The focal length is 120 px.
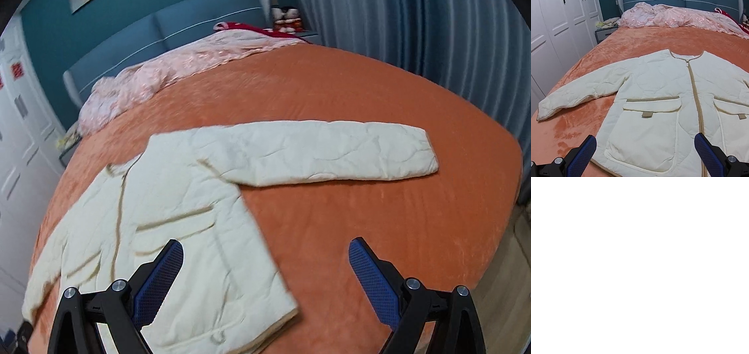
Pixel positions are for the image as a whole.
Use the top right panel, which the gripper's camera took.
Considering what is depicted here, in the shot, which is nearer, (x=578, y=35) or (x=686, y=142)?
(x=686, y=142)

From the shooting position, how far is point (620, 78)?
0.439 metres

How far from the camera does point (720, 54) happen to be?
1.889 feet

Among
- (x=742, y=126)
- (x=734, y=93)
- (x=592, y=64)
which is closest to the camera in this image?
(x=742, y=126)

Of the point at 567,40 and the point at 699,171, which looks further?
the point at 567,40

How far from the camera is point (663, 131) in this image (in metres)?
0.251

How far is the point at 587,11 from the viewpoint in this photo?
1442 mm

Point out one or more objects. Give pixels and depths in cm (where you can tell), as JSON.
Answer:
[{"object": "cream quilted jacket", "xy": [664, 97], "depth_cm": 33.9}, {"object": "bedside table", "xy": [605, 31], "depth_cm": 166.4}, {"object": "orange bedspread", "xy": [644, 37], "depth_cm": 89.8}, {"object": "pink lace blanket", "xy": [679, 18]}]

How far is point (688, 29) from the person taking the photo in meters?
1.034

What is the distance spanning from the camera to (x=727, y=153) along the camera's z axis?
17.4 centimetres

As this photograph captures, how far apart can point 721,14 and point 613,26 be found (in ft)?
4.942

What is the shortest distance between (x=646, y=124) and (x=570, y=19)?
5.251 feet

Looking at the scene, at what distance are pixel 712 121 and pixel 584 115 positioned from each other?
375 millimetres

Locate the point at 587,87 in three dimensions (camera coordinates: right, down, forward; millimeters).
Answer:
(-202, -7, 430)

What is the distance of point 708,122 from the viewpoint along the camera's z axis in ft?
0.814

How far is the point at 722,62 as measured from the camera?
43.6 cm

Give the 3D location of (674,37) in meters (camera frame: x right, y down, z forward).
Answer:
(0.255, -0.388, 0.827)

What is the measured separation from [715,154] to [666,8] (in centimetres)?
160.4
